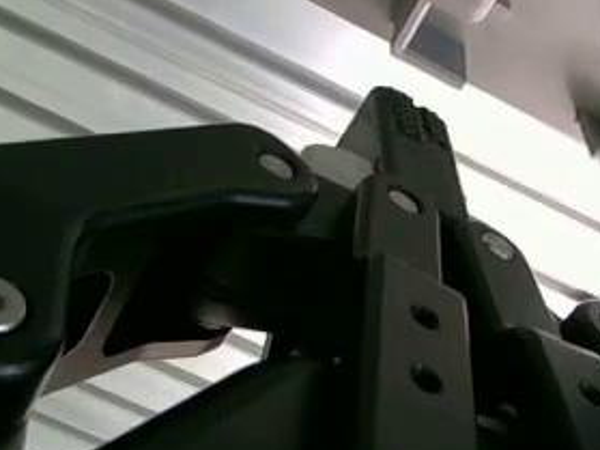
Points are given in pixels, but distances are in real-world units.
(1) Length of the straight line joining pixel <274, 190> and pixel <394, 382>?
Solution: 3.9 centimeters
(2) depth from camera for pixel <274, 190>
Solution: 11.3 centimeters
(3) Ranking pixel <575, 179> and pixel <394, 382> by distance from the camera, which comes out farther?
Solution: pixel <575, 179>
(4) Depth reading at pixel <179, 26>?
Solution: 38.6 centimeters
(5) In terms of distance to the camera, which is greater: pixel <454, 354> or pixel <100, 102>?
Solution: pixel <100, 102>
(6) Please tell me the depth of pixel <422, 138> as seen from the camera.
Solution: 15.0 centimeters
